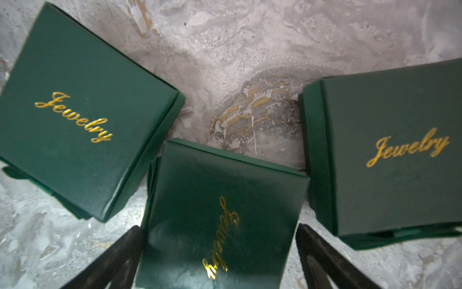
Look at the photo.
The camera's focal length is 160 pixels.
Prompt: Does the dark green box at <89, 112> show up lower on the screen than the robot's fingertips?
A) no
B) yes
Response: A

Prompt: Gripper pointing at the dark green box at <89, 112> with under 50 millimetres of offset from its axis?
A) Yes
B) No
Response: B

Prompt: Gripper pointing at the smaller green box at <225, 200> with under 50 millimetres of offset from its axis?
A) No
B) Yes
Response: B

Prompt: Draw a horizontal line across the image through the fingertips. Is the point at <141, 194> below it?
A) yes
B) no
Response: B

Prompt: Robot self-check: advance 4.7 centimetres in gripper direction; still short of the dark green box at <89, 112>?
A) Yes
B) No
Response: B

